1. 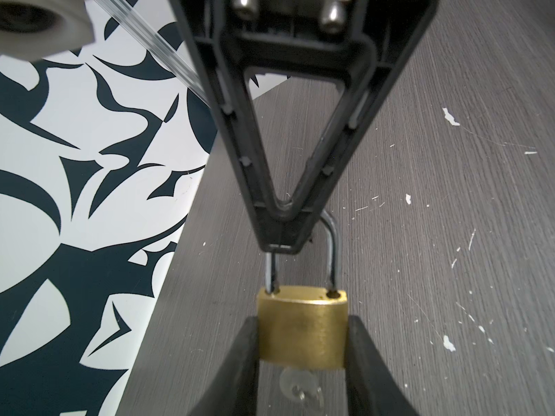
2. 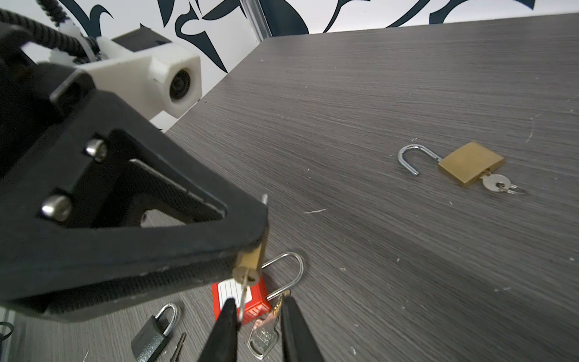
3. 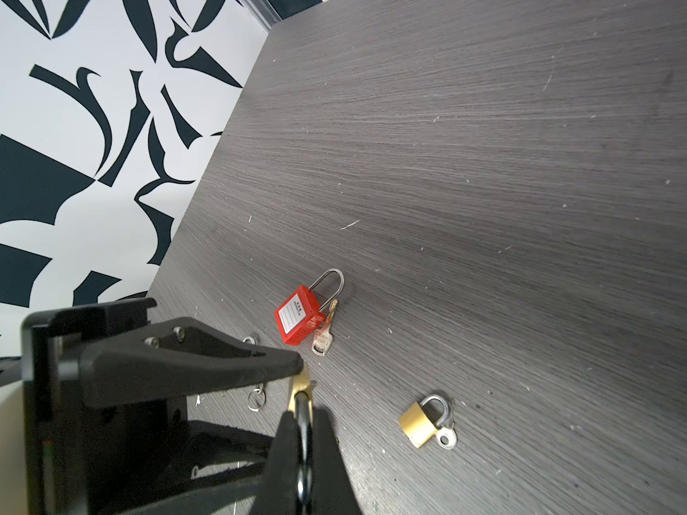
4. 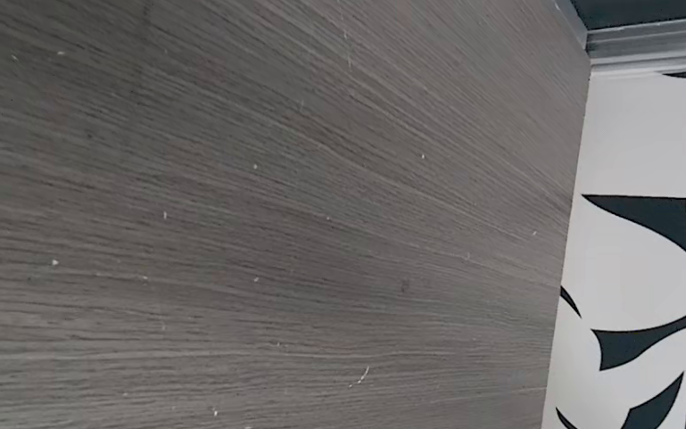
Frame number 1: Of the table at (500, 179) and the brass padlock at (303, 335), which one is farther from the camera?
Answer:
The table is the farther one.
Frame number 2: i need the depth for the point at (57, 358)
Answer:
It's 26.2 centimetres away.
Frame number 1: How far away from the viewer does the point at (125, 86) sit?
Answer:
It's 58.3 centimetres away.
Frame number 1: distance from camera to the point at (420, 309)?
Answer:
It's roughly 21.0 centimetres from the lens.
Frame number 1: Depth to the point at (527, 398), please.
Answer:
Approximately 14.9 centimetres.
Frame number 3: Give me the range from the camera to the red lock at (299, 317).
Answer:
The depth is 28.3 centimetres.
